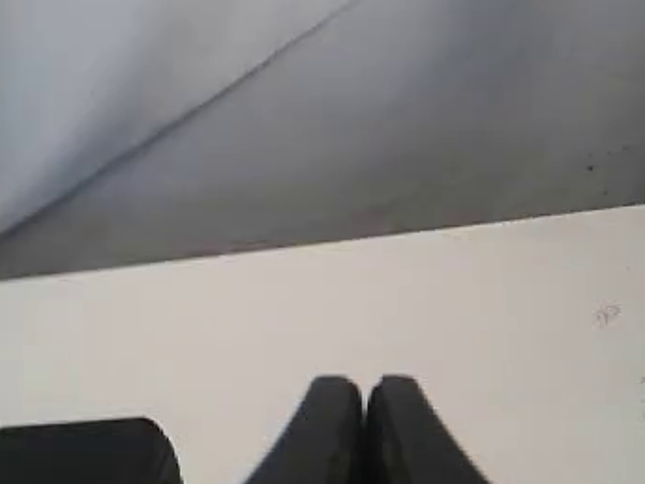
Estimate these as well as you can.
far object the spot at column 458, row 164 vs the spot at column 589, row 252: The spot at column 458, row 164
which farther the spot at column 201, row 297 or the spot at column 484, row 21: The spot at column 484, row 21
the spot at column 0, row 286 camera range: 31.8 in
the spot at column 482, row 72 depth value: 35.5 in
camera depth of the spot at column 143, row 477: 19.1 in
straight-line distance the spot at column 589, row 252 to the spot at column 484, row 21: 12.4 in
